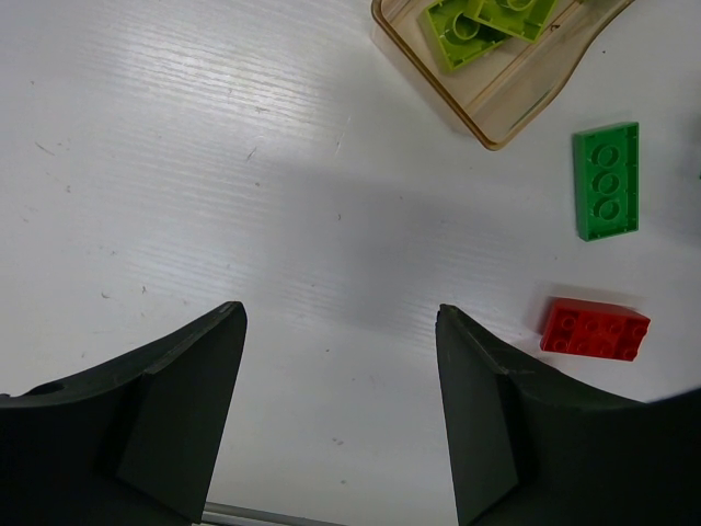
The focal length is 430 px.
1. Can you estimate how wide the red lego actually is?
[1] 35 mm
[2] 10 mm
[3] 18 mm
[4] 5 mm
1
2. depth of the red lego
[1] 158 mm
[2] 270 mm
2
